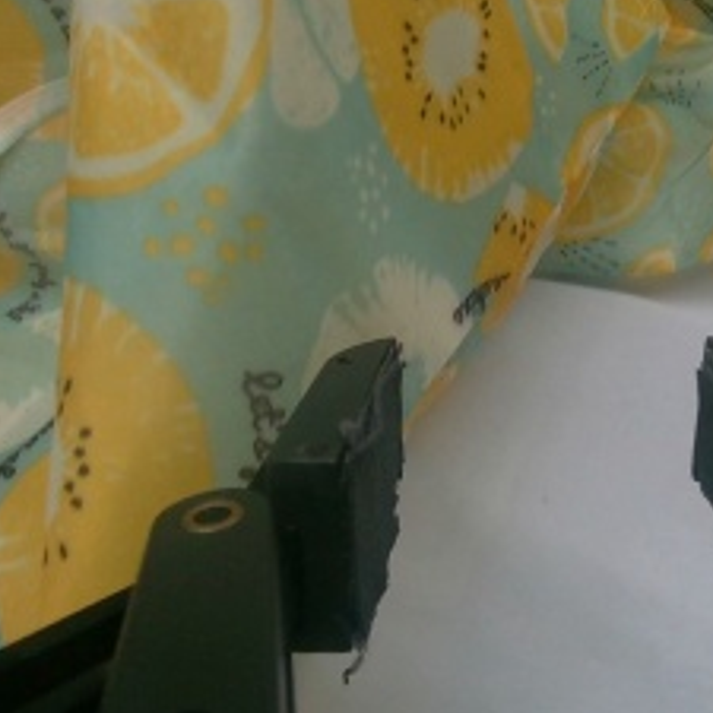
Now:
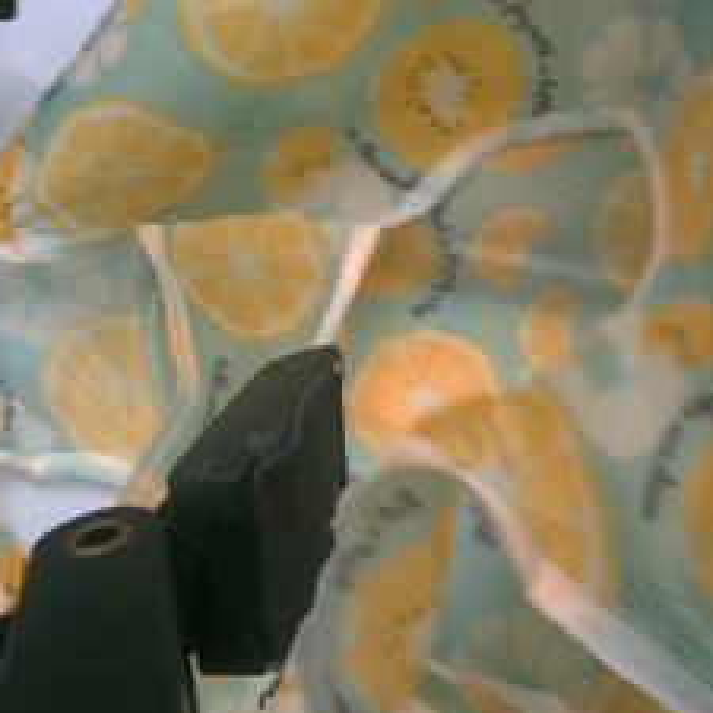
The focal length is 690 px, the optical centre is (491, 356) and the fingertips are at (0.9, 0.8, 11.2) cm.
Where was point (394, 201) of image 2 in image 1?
out of view
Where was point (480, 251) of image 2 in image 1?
[47, 237]
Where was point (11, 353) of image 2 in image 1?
out of view
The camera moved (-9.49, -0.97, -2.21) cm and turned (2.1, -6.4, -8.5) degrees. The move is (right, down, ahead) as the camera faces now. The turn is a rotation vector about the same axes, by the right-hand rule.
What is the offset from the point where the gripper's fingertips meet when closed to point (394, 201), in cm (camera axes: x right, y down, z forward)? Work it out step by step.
Same point in image 1: out of view, so can't triangulate
Depth: about 22.2 cm
Right of the camera = (x - centre x) * depth / focal length = (394 - 491) * 22.2 / 690 = -3.1 cm
Down from the camera = (y - centre y) * depth / focal length = (201 - 356) * 22.2 / 690 = -5.0 cm
Offset = (right, down, depth) - fingertips = (-3.1, -5.0, 22.2) - (0.9, 0.8, 11.2) = (-4.0, -5.8, 11.0) cm
Is that point where the fingertips would close? no
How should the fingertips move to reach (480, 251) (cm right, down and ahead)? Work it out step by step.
Same point in image 1: (47, 237)
Lens distortion: small
Corrected for the turn = (47, 237) rotated by (-2.1, 6.4, 8.5) degrees = (170, 215)
Shift in x = 170 - 480 = -310 px
Pixels from centre = 170 - 491 = -321 px
Depth = (focal length * move right - pixels from centre * move ahead) / shift = (690 * (-9.49) - (-321) * (-2.21)) / (-310) = (-6548.1 - 709.41) / (-310) = -7257.51 / (-310) = 23.4 cm
Right of the camera = (x - centre x) * depth / focal length = (480 - 491) * 23.4 / 690 = -0.4 cm
Down from the camera = (y - centre y) * depth / focal length = (251 - 356) * 23.4 / 690 = -3.6 cm
Offset = (right, down, depth) - fingertips = (-0.4, -3.6, 23.4) - (0.9, 0.8, 11.2) = (-1.3, -4.4, 12.2) cm
Is that point where the fingertips would close? no
